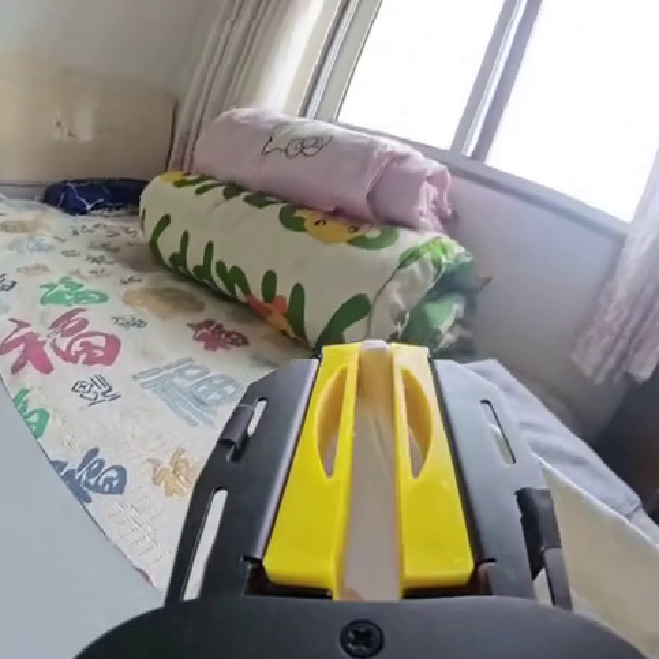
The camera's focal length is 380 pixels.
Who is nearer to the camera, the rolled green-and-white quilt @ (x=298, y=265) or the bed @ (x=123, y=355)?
The bed is the nearer one.

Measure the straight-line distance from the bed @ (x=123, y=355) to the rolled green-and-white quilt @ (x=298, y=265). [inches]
About 24 inches.

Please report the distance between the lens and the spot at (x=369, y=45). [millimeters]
Its depth is about 2325 millimeters.

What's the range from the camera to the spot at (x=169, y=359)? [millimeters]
Maybe 1016 millimeters.

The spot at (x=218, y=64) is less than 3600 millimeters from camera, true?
yep

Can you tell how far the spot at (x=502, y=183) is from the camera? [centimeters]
Approximately 164 centimeters.

